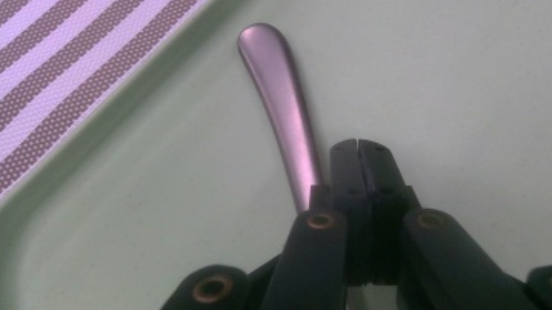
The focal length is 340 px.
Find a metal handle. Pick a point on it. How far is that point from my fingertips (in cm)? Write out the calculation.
Where the fingertips would meet: pixel (353, 169), depth ≈ 11.4 cm
Metal handle: pixel (282, 102), depth ≈ 12.3 cm
Forward = object depth - fingertip depth = 12.3 - 11.4 = 0.9 cm
Right of the fingertips ≈ -2.5 cm
Down from the fingertips ≈ -2.4 cm
Straight-line distance = √(forward² + right² + down²) = √(0.9² + (-2.5)² + (-2.4)²) = 3.6 cm
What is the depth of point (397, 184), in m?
0.08
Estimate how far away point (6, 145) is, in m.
0.13
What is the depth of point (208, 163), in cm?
12.2
